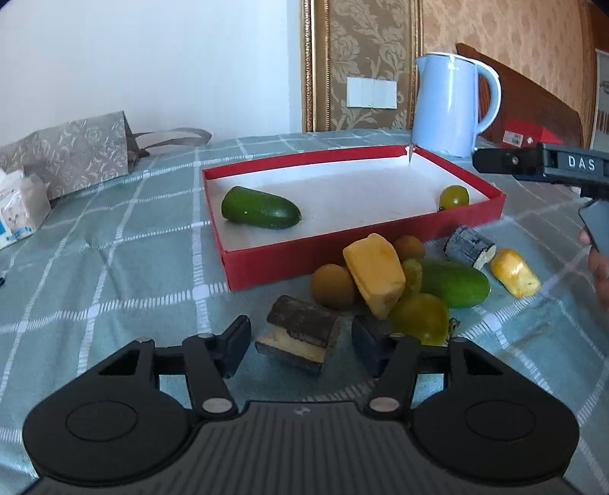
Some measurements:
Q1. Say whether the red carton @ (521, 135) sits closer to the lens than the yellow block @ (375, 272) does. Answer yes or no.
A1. no

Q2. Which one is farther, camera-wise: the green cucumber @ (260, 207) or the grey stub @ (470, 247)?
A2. the green cucumber

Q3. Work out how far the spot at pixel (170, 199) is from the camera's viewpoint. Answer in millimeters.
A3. 332 mm

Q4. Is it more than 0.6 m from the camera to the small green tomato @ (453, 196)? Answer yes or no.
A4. no

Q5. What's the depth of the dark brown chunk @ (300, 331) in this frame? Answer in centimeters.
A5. 12.9 cm

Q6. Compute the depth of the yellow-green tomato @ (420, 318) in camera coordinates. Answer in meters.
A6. 0.140 m

